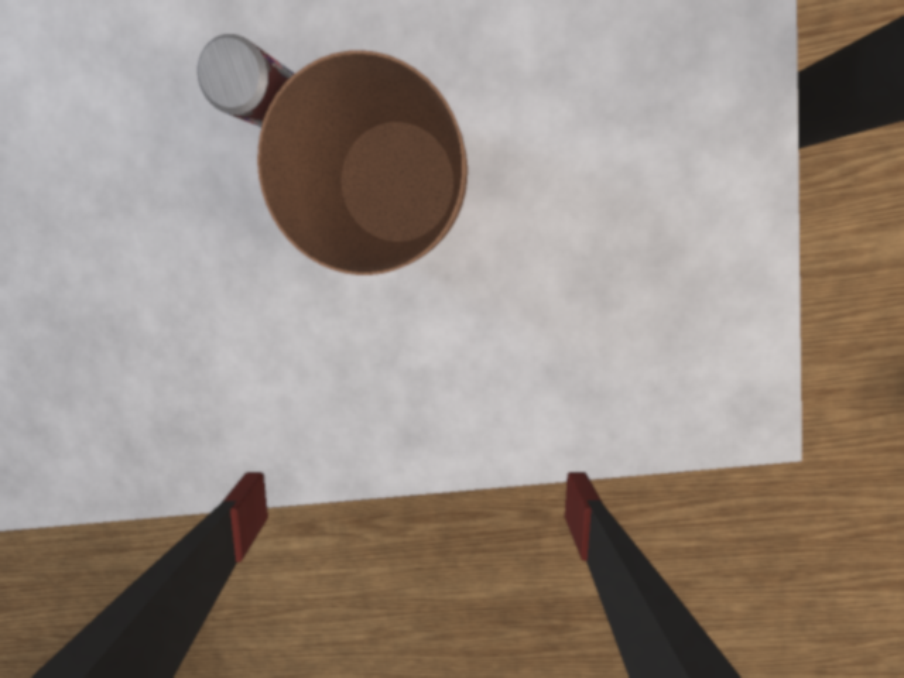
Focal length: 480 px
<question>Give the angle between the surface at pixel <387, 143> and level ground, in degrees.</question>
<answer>approx. 0°</answer>
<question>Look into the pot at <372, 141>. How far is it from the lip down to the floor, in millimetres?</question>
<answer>approx. 124 millimeters</answer>
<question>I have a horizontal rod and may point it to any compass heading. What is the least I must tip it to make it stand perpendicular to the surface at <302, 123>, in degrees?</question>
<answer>approx. 6°</answer>
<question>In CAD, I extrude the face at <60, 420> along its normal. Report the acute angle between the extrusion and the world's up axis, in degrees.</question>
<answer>approx. 0°</answer>
